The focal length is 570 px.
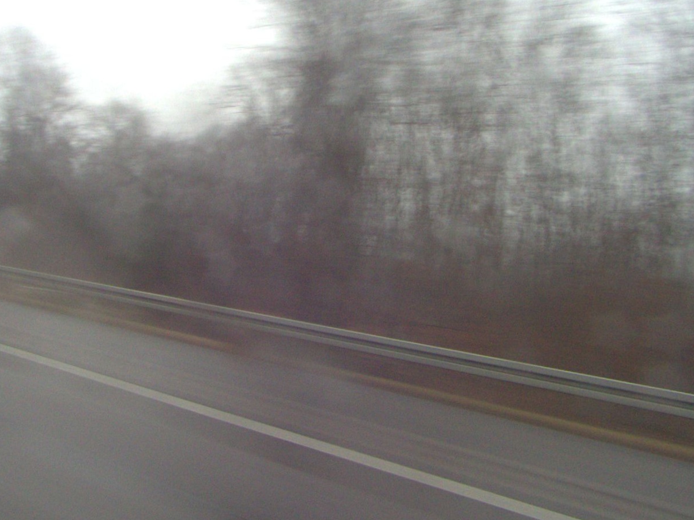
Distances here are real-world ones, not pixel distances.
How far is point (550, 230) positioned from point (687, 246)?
18.8 meters

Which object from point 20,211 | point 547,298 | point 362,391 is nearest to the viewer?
point 362,391

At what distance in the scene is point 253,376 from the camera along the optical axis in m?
8.47

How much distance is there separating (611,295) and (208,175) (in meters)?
16.8

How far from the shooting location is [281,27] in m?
1.20

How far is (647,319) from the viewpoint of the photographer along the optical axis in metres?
18.8

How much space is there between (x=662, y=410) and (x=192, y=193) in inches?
834

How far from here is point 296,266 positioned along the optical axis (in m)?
28.2

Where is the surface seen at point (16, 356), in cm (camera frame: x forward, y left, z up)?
(692, 433, -121)

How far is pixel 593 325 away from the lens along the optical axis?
64.1 ft

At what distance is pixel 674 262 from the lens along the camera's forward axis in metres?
25.3

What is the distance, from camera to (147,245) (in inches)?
1088

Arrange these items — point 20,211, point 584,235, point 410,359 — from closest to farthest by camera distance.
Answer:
point 410,359, point 584,235, point 20,211

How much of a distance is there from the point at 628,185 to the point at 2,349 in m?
28.6

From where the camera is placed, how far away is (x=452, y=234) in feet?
75.7

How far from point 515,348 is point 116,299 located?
14257 millimetres

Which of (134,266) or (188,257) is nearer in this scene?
(188,257)

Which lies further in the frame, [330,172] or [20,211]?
[20,211]

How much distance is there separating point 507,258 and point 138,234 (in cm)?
1707

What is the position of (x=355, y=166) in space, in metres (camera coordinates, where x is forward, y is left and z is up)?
(26.89, -0.34, 4.17)

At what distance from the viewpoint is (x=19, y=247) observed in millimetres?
45479

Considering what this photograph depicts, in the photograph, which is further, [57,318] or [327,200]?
[327,200]

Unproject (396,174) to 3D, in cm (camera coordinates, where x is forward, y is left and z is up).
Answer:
(2431, -196, 344)
